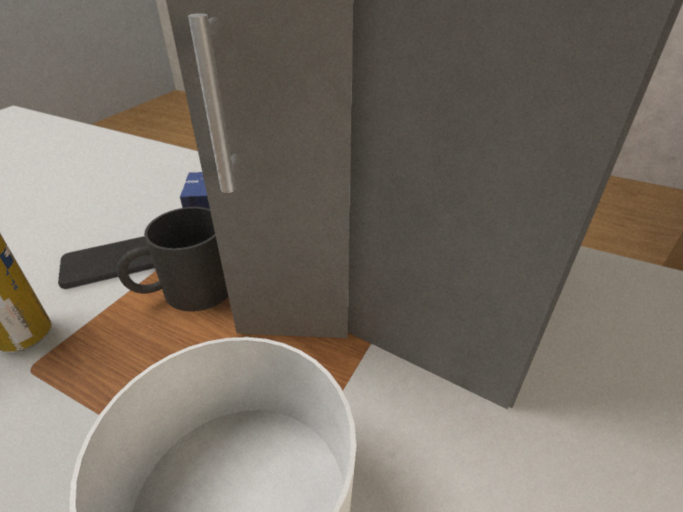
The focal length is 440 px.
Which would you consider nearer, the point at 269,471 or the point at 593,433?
the point at 269,471

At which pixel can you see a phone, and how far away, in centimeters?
[100, 263], 55.1 centimeters

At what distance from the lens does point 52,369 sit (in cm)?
43.5

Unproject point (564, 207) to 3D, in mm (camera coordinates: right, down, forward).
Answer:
(139, -30, 278)

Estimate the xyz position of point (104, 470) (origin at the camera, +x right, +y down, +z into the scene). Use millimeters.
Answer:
(-157, 142, 294)

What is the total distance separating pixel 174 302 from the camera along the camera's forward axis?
0.495 m

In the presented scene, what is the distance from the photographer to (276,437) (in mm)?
377

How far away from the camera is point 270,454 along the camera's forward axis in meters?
0.365

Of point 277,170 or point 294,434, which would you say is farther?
point 294,434

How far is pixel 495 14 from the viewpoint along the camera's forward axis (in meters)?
0.243

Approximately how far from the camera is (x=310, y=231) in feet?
1.251

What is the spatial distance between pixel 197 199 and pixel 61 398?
0.260m

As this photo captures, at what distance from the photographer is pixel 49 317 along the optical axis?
0.490 m

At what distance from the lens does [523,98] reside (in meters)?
0.257

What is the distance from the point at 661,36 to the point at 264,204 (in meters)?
0.273

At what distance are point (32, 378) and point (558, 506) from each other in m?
0.476

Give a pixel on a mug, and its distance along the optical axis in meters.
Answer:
(184, 267), 0.458 meters

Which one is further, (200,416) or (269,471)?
(200,416)

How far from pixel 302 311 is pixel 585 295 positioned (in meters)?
0.332
